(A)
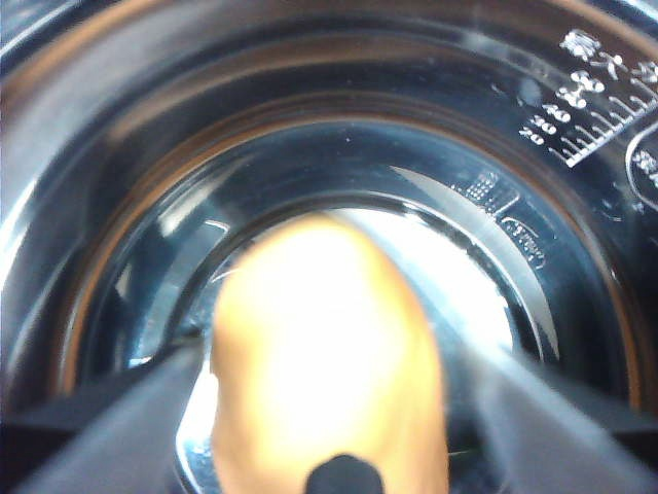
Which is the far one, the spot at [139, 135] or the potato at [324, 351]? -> spot at [139, 135]
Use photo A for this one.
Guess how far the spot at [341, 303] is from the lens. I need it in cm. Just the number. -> 10.1
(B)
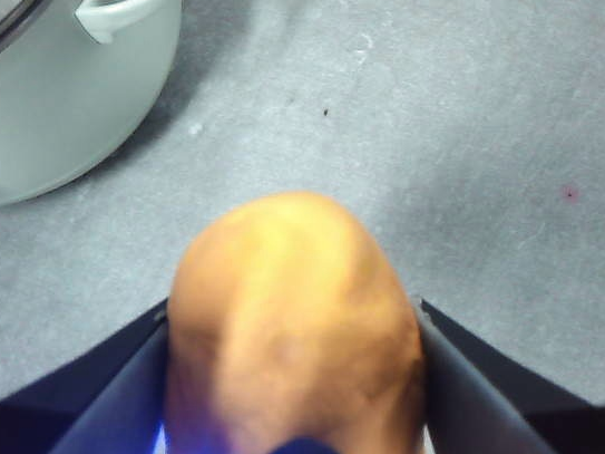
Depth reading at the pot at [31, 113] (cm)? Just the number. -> 22.9
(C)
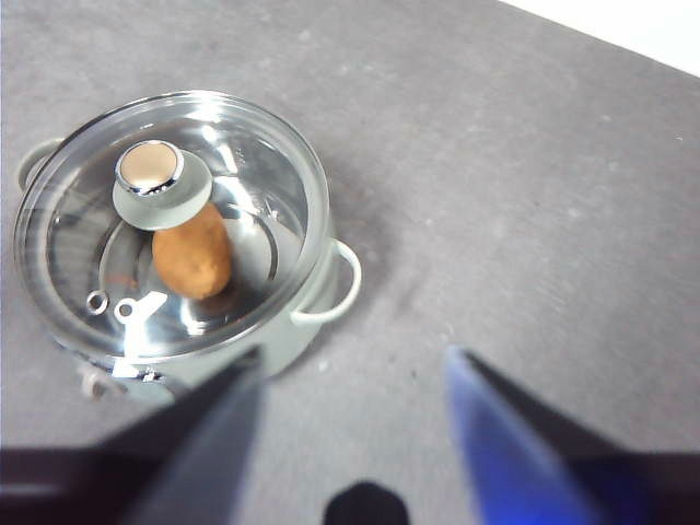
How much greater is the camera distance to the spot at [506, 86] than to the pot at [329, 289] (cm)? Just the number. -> 22.9
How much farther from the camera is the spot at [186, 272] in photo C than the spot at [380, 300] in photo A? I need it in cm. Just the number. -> 30.3
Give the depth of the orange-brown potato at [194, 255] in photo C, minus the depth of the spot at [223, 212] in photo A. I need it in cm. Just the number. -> 25.1
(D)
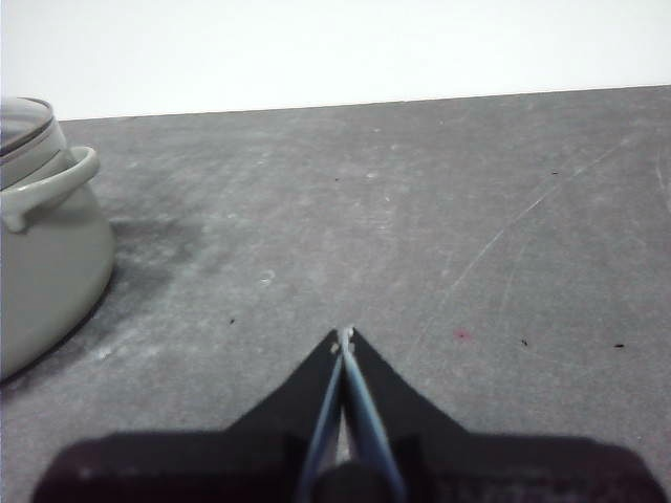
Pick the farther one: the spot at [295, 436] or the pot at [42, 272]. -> pot at [42, 272]
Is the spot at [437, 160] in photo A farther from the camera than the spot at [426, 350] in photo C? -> no
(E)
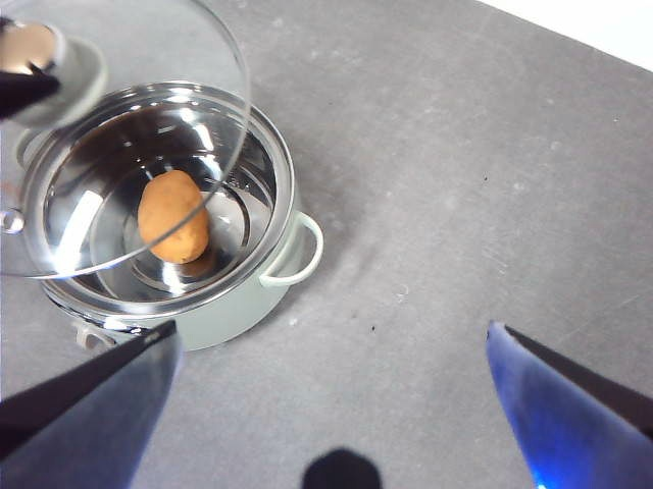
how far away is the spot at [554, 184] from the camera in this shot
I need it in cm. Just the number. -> 56.7
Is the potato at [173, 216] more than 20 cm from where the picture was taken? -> yes
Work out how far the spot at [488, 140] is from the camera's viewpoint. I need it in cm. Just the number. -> 59.3
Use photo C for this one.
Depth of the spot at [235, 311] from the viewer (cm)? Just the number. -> 46.5
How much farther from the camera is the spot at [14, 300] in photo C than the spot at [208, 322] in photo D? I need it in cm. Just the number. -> 15.7
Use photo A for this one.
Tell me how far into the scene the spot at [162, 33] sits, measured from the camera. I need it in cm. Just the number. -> 10.8
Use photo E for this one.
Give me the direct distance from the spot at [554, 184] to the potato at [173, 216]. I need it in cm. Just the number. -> 44.4
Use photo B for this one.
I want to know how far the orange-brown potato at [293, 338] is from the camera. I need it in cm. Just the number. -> 8.8
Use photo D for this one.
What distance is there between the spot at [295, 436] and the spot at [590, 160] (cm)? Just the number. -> 50.9
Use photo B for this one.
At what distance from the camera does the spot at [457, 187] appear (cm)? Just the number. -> 31.5
